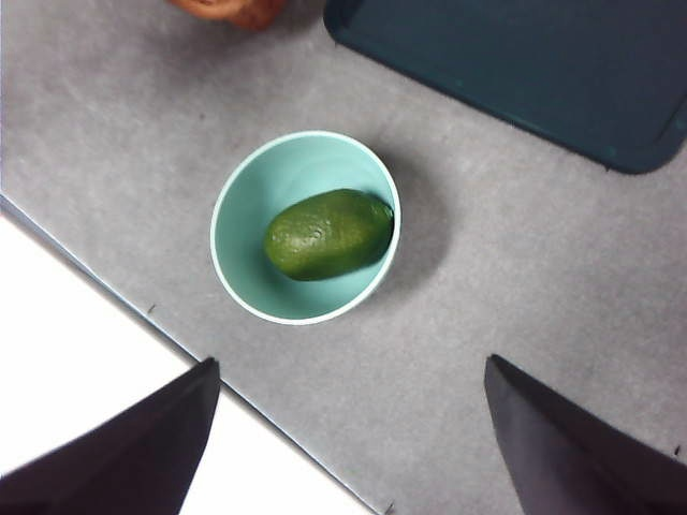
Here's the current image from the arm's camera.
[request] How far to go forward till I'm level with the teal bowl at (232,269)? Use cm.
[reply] 17.1
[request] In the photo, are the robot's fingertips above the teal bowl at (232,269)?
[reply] no
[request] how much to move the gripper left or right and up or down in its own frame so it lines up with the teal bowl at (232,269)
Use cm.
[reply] left by 7.4, down by 4.4
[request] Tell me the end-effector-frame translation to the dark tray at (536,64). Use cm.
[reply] right by 12.2, up by 7.4, forward by 24.4
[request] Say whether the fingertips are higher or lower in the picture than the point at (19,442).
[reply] higher
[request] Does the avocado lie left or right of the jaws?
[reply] left
